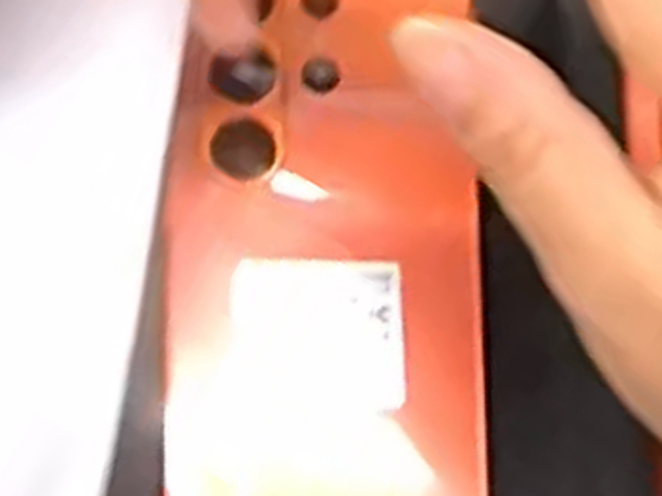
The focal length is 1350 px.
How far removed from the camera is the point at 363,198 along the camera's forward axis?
33.7cm

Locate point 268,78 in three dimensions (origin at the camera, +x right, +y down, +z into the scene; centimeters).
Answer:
(-1.6, -4.3, 34.0)

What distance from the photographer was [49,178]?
266mm

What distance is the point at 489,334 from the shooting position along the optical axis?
1.088ft

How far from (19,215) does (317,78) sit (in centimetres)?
10.3

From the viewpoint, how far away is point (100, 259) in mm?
270

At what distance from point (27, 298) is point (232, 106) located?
0.091m

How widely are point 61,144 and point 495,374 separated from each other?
12.5 centimetres

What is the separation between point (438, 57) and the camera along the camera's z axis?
20.9 centimetres

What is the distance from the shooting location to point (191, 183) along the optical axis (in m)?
0.334

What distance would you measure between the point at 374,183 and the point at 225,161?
0.124ft

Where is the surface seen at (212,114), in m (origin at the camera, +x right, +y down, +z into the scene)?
(-0.030, -0.034, 0.340)

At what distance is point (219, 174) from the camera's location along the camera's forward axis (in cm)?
33.5

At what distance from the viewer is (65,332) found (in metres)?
0.270

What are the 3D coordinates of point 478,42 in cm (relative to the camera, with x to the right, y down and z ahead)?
(2.2, -3.1, 20.8)

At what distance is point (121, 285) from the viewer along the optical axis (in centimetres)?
27.1
